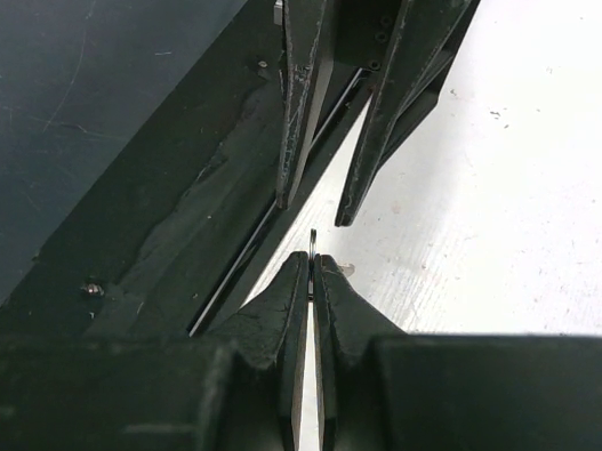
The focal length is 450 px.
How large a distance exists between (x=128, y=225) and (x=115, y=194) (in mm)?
31

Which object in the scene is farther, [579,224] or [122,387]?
[579,224]

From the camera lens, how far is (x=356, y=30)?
0.580ft

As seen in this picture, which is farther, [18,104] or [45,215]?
[18,104]

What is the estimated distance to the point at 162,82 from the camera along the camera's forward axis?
0.411 m

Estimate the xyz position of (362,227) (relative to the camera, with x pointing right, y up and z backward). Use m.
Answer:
(0.050, -0.002, -0.361)

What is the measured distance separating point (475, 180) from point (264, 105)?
0.196m

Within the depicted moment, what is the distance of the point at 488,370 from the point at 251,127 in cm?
37.9

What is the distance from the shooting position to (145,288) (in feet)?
1.118

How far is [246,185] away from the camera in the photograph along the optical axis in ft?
1.225

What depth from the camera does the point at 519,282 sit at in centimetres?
34.4

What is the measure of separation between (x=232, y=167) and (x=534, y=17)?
13.78 inches

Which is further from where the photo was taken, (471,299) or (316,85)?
(471,299)

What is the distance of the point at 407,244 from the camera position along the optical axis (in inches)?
13.98

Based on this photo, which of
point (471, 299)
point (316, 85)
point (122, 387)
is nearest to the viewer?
point (122, 387)

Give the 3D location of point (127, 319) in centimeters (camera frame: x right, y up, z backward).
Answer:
(-12.6, -6.8, -33.3)

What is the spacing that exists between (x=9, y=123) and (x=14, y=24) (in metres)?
0.117

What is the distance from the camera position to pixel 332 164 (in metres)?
0.383

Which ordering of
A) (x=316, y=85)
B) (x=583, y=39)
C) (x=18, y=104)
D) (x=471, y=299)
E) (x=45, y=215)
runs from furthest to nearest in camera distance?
1. (x=583, y=39)
2. (x=18, y=104)
3. (x=45, y=215)
4. (x=471, y=299)
5. (x=316, y=85)

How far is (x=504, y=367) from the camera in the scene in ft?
0.105

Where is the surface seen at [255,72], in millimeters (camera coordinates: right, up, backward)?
(-42, 142, -416)

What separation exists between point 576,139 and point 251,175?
293 mm

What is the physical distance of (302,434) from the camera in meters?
0.305
